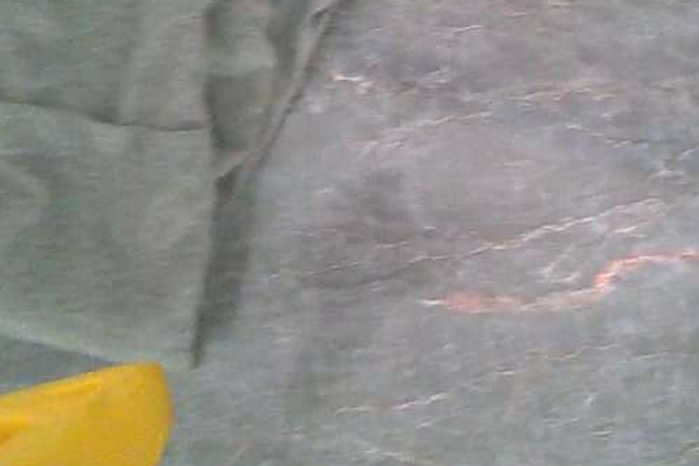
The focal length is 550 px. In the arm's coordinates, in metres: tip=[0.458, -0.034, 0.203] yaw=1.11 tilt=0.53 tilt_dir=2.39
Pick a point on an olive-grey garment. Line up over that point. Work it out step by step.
Olive-grey garment: at (116, 115)
Going straight down, the gripper lands at: (379, 260)
Gap right in the picture ~ -0.109 m
Gap up in the picture ~ 0.066 m
Picture right, in the arm's axes = (cos(yaw), sin(yaw)) = (cos(1.11), sin(1.11)) = (0.445, 0.896)
Picture up, in the arm's axes = (-sin(yaw), cos(yaw)) = (-0.896, 0.445)
Move = gap right * picture right + gap up * picture up = -0.109 * (0.445, 0.896) + 0.066 * (-0.896, 0.445) = (-0.108, -0.068) m
New position = tip + move = (0.458, -0.034) + (-0.108, -0.068) = (0.350, -0.102) m
Length of the move = sqrt((-0.108)**2 + (-0.068)**2) = 0.128 m
Lined up already (within 0.02 m)? 0.128 >= 0.02, so no
